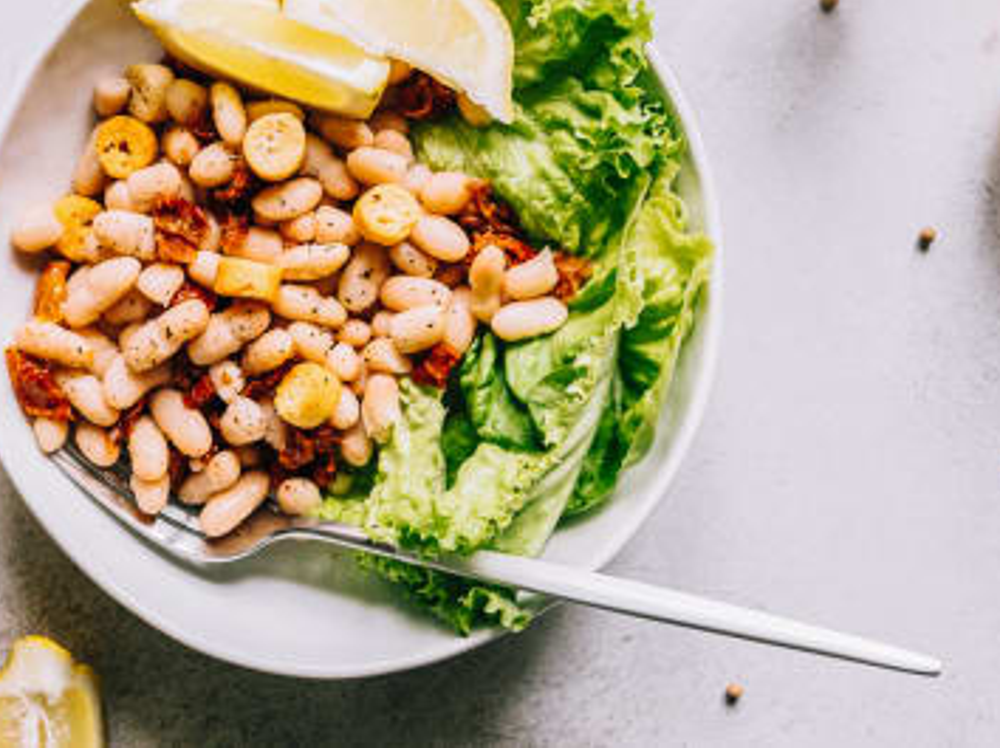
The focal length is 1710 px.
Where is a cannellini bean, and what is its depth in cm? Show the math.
Pixel: (165, 334)
Opposite edges: (125, 359), (204, 306)
Size in pixels = sqrt((204 - 125)**2 + (359 - 306)**2) = 95 px
Physical size ~ 2.1 cm
Distance from the camera = focal length * physical size / size in pixels = 1710 * 2.1 / 95 = 37.8 cm
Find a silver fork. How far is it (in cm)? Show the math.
Pixel: (487, 568)
Opposite edges: (55, 458), (936, 661)
Size in pixels = sqrt((936 - 55)**2 + (661 - 458)**2) = 904 px
Physical size ~ 19.2 cm
Distance from the camera = focal length * physical size / size in pixels = 1710 * 19.2 / 904 = 36.3 cm
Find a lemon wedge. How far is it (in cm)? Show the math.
Pixel: (264, 46)
Opposite edges: (137, 1), (379, 91)
Size in pixels = sqrt((379 - 137)**2 + (91 - 1)**2) = 258 px
Physical size ~ 5.7 cm
Distance from the camera = focal length * physical size / size in pixels = 1710 * 5.7 / 258 = 37.8 cm
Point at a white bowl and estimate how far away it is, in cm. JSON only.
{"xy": [298, 577], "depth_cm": 39.3}
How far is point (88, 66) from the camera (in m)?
0.388
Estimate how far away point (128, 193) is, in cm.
38.2
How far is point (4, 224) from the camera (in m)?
0.384
